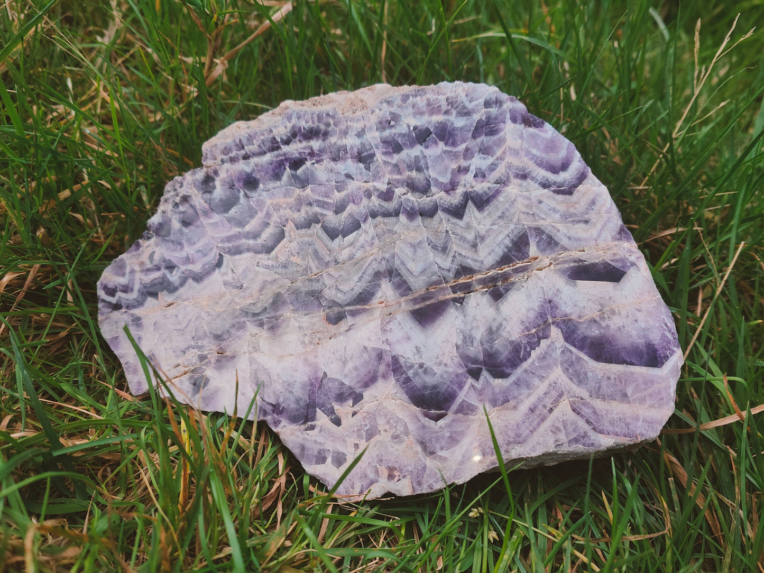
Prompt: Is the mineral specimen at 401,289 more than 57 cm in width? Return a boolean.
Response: false

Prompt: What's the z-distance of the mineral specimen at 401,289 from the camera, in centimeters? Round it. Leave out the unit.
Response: 28

